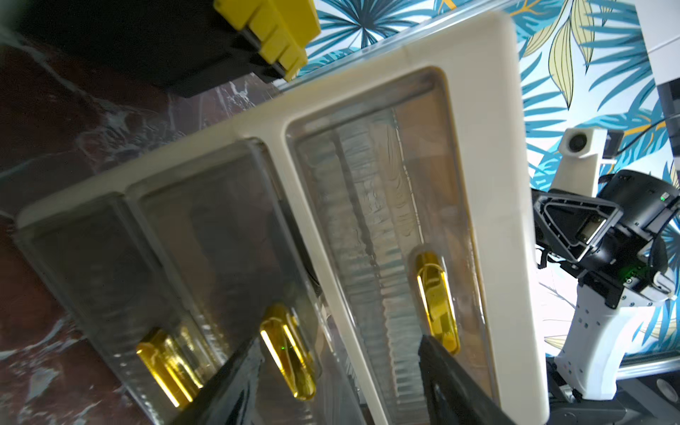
**Not the pixel distance, the real one: how far is point x=520, y=404 from point x=169, y=325?**
The distance separating point x=520, y=404 and point x=169, y=325 is roughly 19.3 cm.

**Give me the difference in range between point x=169, y=325 and point x=408, y=237, the first being farther.**
The front-to-back separation from point x=408, y=237 back to point x=169, y=325 is 2.1 cm.

**Find the distance between point x=411, y=30 and the camera.**
Measured from the camera, point x=411, y=30 is 66.5 cm away.

